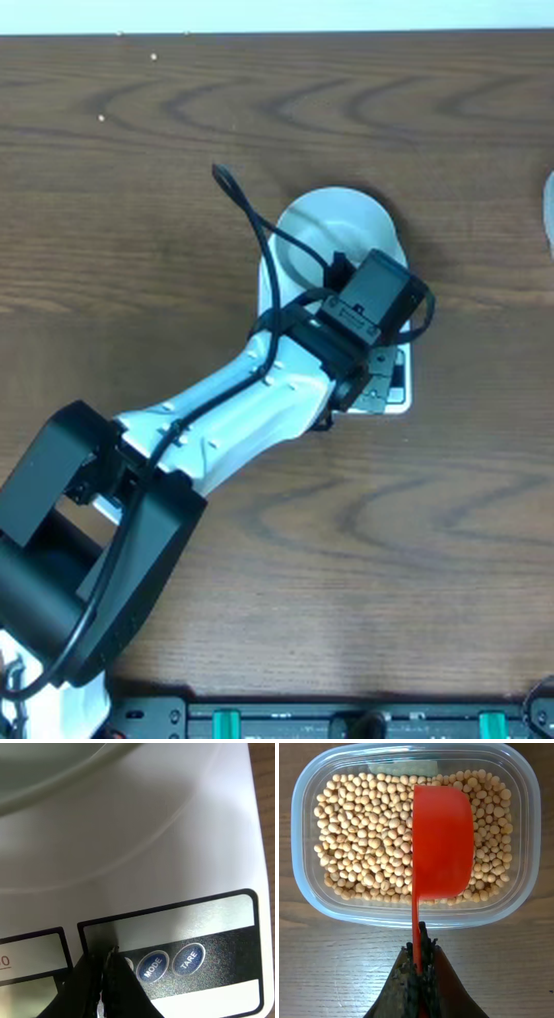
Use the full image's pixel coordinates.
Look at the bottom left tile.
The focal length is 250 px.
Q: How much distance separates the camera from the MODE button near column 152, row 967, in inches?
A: 3.8 in
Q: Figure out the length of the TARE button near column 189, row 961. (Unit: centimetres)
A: 1.5 cm
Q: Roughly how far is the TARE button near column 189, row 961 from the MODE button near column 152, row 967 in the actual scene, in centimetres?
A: 1.5 cm
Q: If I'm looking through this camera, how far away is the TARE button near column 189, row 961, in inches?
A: 3.8 in
